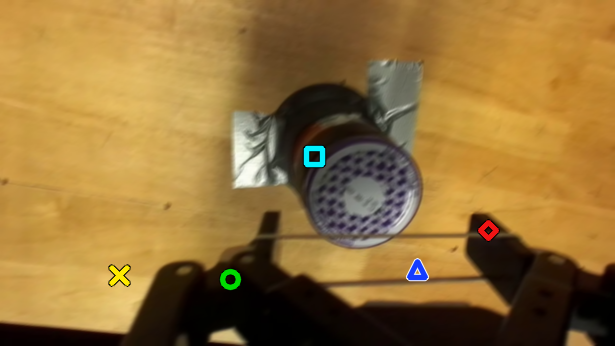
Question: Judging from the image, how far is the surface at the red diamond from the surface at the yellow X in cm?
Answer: Roughly 33.8 centimetres in a straight line.

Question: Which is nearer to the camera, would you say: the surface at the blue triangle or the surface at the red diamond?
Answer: The closer one is the surface at the red diamond.

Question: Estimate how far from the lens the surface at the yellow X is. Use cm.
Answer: Around 34.6 centimetres.

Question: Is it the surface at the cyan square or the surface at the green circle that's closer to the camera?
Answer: The surface at the green circle is nearer the lens.

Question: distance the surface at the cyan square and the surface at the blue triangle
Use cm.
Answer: Best guess: 24.7 centimetres.

